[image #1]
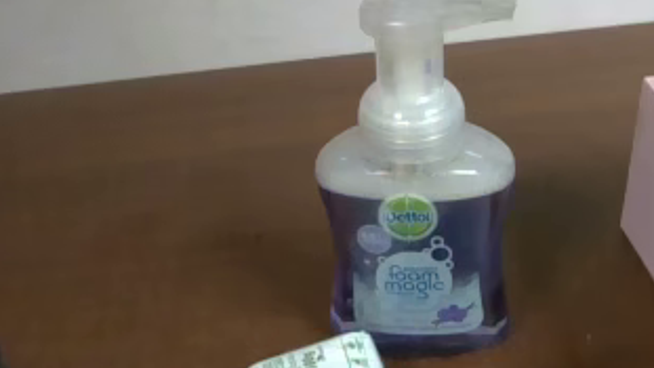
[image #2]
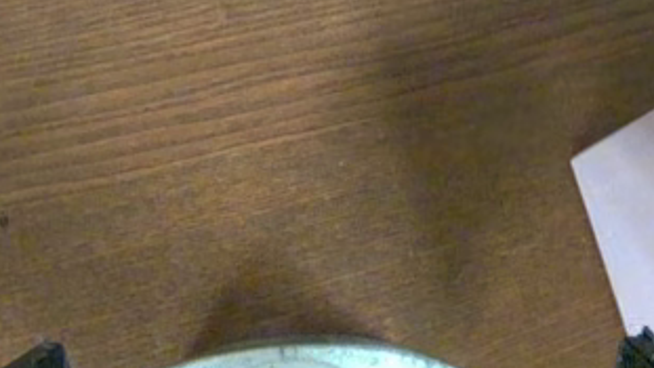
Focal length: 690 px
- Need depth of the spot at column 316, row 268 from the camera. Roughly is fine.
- 10 inches
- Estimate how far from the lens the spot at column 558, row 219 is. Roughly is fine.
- 10 inches
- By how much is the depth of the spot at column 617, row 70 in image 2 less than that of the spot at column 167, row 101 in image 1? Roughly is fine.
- 12 inches
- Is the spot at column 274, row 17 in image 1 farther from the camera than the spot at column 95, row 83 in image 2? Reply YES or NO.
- YES
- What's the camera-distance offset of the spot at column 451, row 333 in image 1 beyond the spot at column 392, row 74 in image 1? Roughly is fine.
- 2 inches
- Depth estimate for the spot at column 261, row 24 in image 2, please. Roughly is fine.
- 10 inches
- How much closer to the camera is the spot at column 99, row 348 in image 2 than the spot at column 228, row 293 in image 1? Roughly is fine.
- 5 inches
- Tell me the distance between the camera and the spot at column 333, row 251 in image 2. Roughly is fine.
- 10 inches
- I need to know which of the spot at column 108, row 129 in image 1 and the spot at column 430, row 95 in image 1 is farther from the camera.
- the spot at column 108, row 129 in image 1
